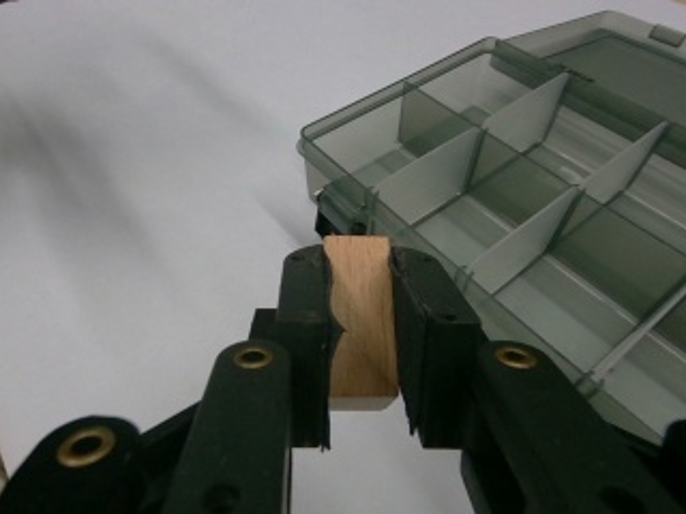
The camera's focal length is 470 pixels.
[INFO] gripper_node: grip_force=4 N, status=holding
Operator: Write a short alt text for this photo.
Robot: Black gripper holding a wooden block near a compartment box
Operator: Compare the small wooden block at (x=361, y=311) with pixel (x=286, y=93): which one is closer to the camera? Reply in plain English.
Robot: That's the small wooden block at (x=361, y=311).
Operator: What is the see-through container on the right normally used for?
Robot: Sorting and storing small items
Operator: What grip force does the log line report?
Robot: The log line reports a grip force of 4 N.
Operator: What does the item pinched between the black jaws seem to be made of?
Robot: Wood
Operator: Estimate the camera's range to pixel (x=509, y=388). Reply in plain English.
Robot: Approximately 63 mm.
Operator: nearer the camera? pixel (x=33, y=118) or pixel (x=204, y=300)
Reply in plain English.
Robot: Pixel (x=204, y=300) is closer to the camera.
